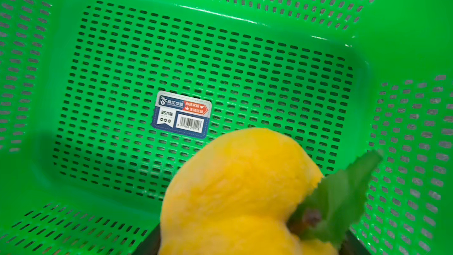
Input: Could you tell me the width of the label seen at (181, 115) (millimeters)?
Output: About 36 mm
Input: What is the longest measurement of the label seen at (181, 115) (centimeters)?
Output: About 5.6 cm
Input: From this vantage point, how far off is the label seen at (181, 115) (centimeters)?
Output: About 21.0 cm
